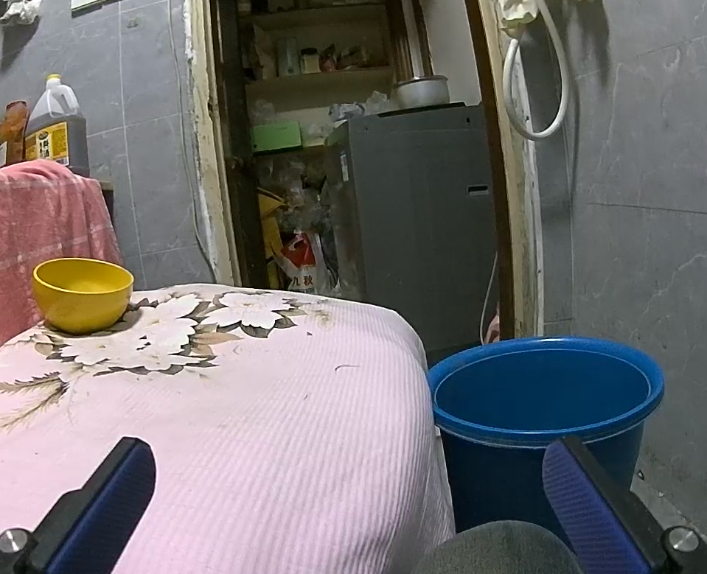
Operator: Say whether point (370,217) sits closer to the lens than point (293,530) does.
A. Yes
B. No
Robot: B
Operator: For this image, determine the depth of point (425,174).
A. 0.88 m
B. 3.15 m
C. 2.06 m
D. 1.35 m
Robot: D
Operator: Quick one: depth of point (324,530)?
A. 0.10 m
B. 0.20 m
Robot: B
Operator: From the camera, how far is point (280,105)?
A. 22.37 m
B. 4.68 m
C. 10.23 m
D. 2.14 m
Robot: D
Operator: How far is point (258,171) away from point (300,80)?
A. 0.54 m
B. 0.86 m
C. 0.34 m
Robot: A
